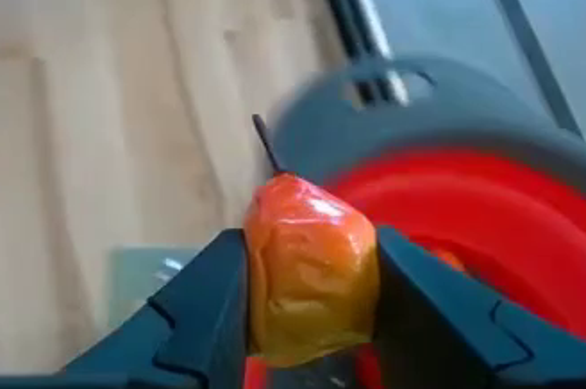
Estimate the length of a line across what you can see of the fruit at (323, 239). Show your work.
True size ≈ 2.2 cm
Edge pixels: (245, 242), (376, 238)
Size in the image = √((376 - 245)² + (242 - 238)²) = 131 px
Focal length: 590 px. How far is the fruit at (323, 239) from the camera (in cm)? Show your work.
Distance = focal length · true size / size in the image = 590 · 2.2 / 131 = 9.9 cm
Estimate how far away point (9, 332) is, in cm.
33.1
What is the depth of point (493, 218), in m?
0.227
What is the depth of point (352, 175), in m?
0.192
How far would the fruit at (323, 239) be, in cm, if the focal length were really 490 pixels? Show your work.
Distance = focal length · true size / size in the image = 490 · 2.2 / 131 = 8.2 cm
